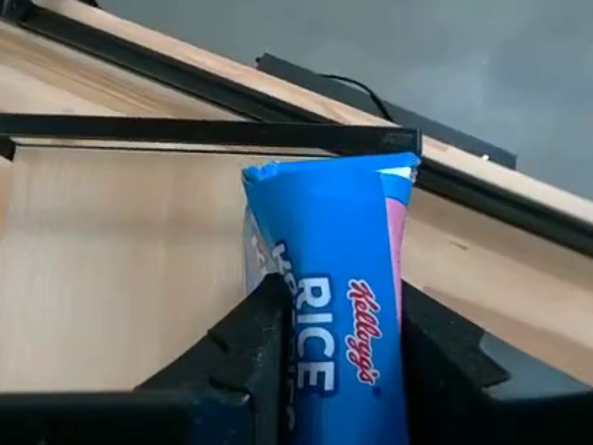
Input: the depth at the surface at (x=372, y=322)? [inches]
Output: 3.4 in
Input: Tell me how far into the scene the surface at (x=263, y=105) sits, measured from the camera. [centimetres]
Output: 38.9 cm
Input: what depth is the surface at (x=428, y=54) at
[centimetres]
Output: 135.5 cm
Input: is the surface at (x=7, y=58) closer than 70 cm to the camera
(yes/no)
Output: yes
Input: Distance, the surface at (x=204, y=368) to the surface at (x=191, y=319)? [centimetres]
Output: 16.2 cm
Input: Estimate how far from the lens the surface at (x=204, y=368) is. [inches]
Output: 2.5 in
